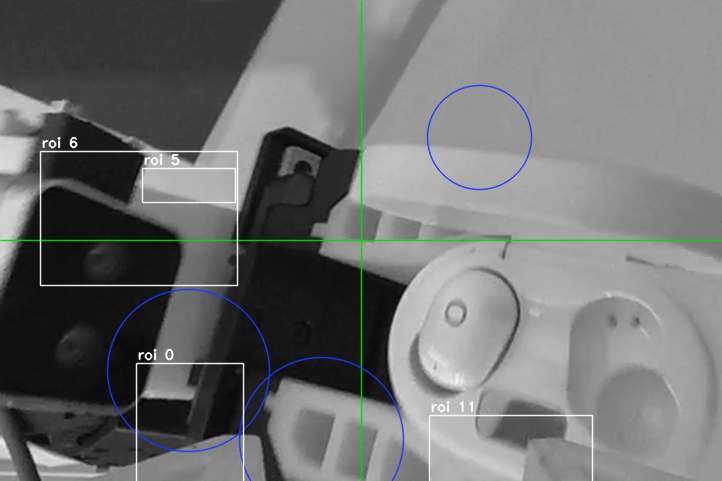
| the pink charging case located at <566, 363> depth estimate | 12 cm |
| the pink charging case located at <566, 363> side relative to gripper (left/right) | right |
